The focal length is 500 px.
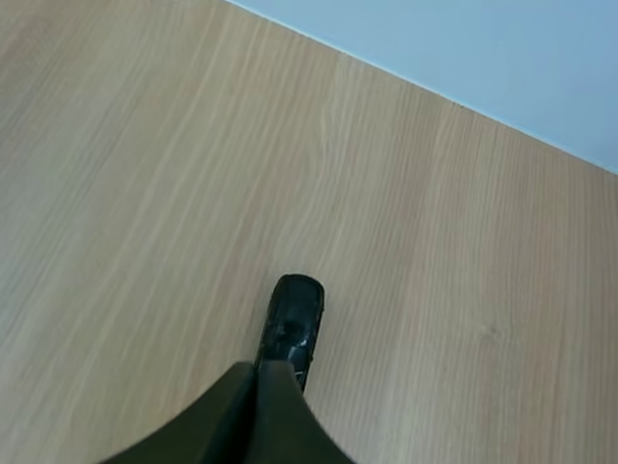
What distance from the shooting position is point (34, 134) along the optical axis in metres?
0.277

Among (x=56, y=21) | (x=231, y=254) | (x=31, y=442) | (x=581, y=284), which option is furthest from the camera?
(x=581, y=284)

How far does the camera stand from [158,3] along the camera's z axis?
335mm

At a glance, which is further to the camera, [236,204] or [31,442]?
[236,204]

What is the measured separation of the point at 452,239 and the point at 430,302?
49 millimetres

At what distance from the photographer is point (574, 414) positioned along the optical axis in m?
0.302

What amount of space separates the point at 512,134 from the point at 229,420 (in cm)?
35.5

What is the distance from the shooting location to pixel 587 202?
375 mm

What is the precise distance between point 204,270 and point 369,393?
11.3 centimetres

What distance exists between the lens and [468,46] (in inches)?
13.00

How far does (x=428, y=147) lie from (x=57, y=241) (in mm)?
241

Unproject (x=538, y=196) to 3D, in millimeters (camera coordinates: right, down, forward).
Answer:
(167, -26, 363)

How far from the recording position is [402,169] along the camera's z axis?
0.338 meters

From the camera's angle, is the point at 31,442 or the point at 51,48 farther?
the point at 51,48

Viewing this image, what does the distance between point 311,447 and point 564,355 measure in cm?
29.7

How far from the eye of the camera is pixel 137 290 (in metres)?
0.260

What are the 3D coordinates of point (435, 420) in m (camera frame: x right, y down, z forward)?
(0.071, 0.106, 0.277)

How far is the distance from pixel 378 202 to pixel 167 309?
0.146 metres

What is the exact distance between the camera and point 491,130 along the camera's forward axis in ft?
1.230

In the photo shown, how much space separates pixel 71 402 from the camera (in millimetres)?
232

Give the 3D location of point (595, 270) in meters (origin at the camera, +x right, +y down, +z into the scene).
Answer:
(0.204, 0.027, 0.351)

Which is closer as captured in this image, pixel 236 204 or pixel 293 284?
pixel 293 284

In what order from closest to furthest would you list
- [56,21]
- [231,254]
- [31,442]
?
[31,442] < [231,254] < [56,21]
